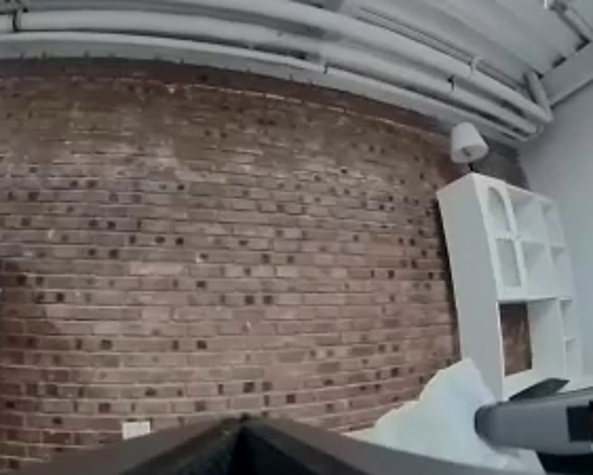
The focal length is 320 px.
Input: Pixel (152, 378) and pixel (342, 51): distance (m)? Just the number.
Output: 1.73
Input: What is the depth value of pixel (342, 51) (m)? Just the number.
Output: 1.54
Input: Along the viewing direction, how far away is pixel (437, 1) (m)? Just the number.
Output: 1.65
Input: Who's farther from the camera here, pixel (336, 131) or pixel (349, 395)?
Output: pixel (336, 131)
Input: How long would a straight line from pixel (349, 395) to pixel (437, 1) be (m)? Just the number.
Output: 2.19
Input: Okay, pixel (152, 378) versus pixel (397, 163): which one's closer to the camera?
Output: pixel (152, 378)
Input: Quick check: how far is pixel (507, 207) from pixel (397, 163) (m)? Just the number.
Output: 0.65
Input: Distance of pixel (507, 207) from the lens (m)? Just the number.
Output: 1.66
